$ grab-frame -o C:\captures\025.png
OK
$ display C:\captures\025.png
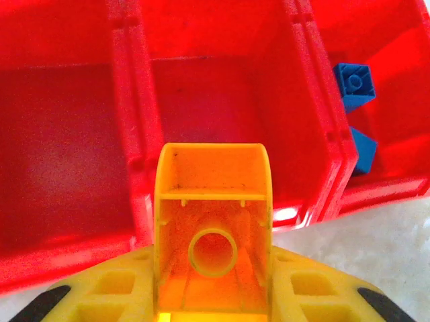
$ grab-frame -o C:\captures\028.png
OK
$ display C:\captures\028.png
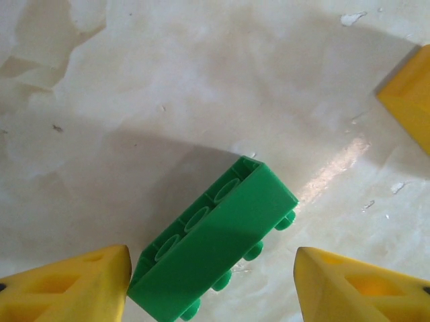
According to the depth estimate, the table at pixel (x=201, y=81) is 11.2 cm from the camera.
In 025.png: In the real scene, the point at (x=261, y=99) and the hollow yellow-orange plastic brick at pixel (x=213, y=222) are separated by 18.3 cm, point to point.
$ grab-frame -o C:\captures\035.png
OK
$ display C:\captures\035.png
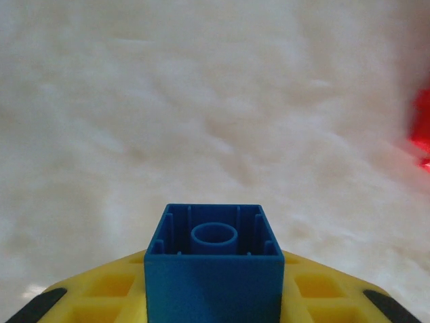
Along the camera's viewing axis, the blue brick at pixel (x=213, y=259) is 6.0 cm out.
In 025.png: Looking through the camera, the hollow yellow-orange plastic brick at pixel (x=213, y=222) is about 8.0 cm away.
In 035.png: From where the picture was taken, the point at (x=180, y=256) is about 6.1 cm away.
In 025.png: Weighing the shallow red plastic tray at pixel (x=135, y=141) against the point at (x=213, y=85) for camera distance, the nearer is the shallow red plastic tray at pixel (x=135, y=141).
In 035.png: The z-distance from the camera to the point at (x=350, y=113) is 19.8 cm.
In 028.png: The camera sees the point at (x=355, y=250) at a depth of 12.7 cm.
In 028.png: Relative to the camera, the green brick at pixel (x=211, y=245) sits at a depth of 8.6 cm.
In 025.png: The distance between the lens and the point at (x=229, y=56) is 25.6 cm.
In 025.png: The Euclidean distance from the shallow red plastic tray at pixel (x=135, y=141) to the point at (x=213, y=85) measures 12.8 cm.
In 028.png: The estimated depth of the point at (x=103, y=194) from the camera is 11.4 cm.
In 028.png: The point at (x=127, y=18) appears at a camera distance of 10.7 cm.
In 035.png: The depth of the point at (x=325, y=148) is 19.3 cm.
